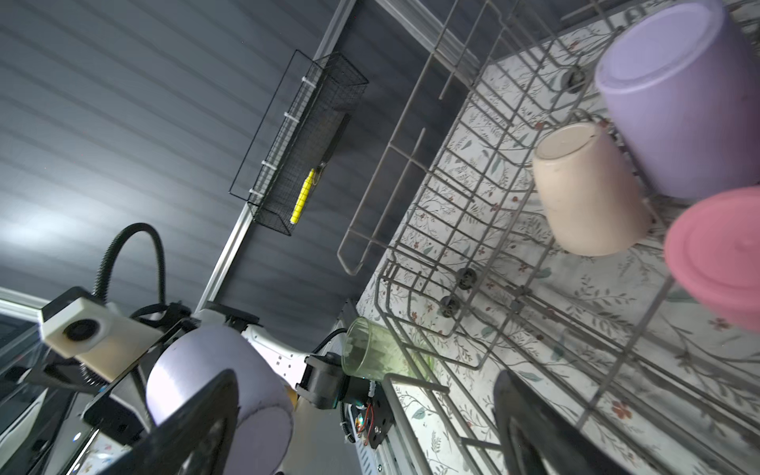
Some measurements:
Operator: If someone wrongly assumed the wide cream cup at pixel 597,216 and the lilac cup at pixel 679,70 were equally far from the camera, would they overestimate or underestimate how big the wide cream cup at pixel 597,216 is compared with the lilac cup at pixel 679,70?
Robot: underestimate
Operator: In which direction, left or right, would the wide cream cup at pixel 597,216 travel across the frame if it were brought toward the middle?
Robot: left
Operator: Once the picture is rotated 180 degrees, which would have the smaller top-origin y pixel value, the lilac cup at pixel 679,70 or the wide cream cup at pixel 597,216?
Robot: the wide cream cup
